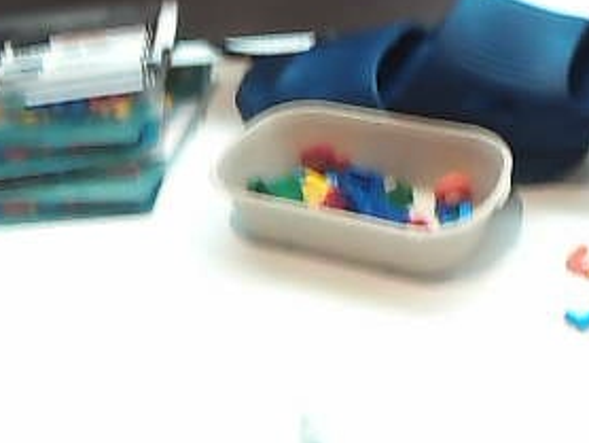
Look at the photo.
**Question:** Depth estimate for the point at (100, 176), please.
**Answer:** ~69.7 centimetres

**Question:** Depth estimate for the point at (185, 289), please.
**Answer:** ~61.0 centimetres

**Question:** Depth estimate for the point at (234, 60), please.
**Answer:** ~84.8 centimetres

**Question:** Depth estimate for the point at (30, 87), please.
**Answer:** ~71.2 centimetres

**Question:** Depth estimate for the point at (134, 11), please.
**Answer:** ~75.8 centimetres

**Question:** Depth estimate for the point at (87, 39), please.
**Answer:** ~74.8 centimetres

